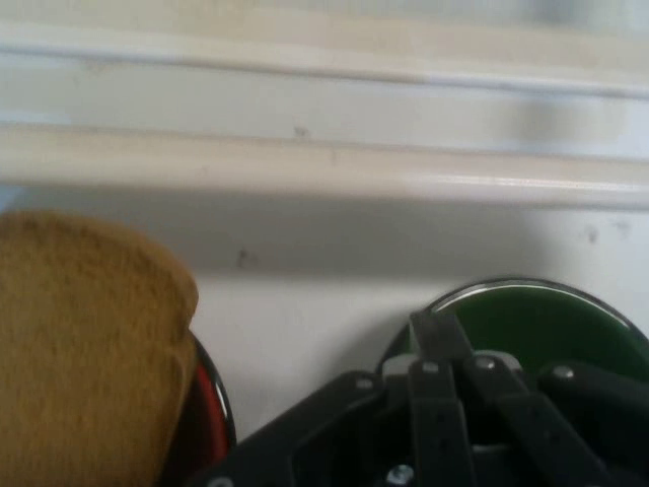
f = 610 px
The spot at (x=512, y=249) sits 34.8 centimeters from the camera.
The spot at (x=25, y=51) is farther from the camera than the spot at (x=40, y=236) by 10.0 centimeters.
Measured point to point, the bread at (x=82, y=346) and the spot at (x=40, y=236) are 4.5 centimeters apart.
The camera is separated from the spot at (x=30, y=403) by 24.2 centimeters.
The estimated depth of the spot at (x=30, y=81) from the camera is 32.5 centimeters.
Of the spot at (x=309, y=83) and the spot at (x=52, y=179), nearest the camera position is the spot at (x=52, y=179).
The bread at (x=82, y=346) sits 23.7 centimeters from the camera.
